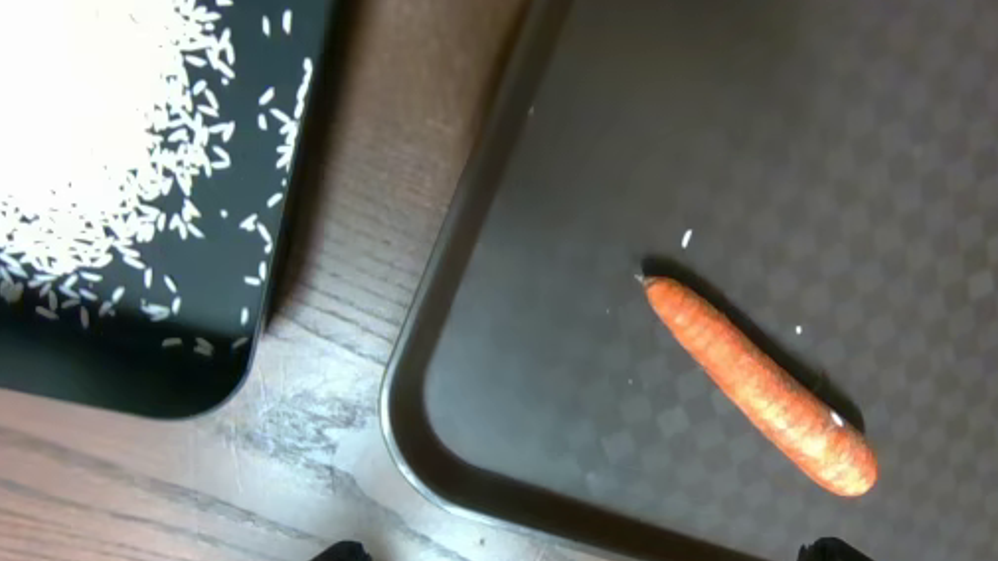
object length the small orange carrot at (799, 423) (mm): 124
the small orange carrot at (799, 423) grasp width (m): 0.022
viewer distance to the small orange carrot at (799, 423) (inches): 10.0
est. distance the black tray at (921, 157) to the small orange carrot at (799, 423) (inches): 4.7
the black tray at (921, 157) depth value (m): 0.260
